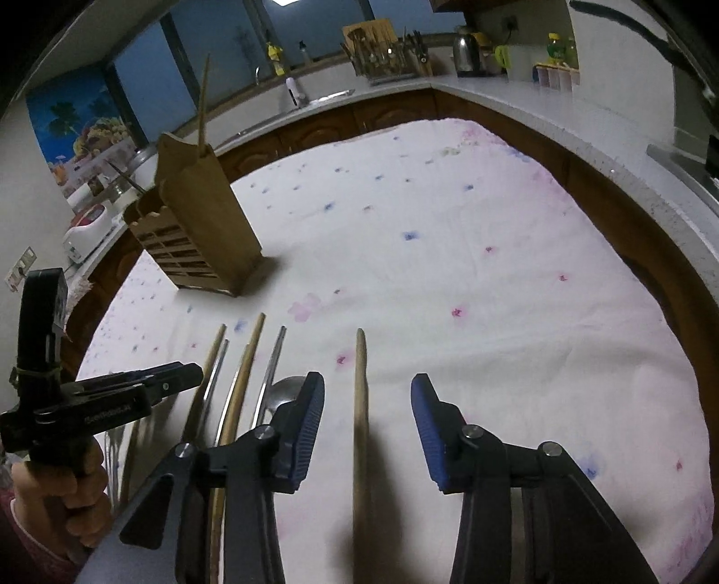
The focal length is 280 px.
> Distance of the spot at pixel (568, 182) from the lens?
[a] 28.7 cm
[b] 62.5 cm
a
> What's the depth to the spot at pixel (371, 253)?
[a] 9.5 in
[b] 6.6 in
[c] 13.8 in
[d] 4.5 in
a
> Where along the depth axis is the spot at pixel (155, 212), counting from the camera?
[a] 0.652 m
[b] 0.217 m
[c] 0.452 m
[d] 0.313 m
b
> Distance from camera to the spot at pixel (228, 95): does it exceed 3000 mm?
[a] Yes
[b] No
b
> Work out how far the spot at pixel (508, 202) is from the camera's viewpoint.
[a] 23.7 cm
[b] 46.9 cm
a
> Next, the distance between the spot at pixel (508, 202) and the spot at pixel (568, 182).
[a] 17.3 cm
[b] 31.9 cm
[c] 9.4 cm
a
